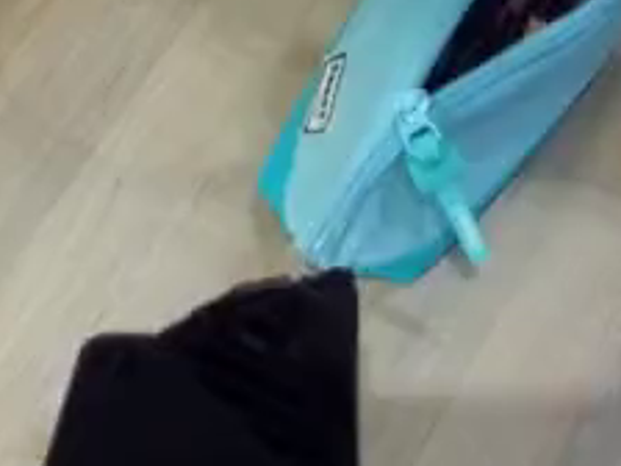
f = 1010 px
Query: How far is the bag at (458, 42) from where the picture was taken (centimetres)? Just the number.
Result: 35.0
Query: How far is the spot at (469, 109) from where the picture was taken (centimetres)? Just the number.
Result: 34.9
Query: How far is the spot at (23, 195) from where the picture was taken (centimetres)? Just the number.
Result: 43.2
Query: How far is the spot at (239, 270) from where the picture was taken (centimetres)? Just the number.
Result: 41.7
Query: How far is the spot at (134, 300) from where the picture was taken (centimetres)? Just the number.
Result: 41.8
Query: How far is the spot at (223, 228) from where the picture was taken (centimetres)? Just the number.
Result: 42.3
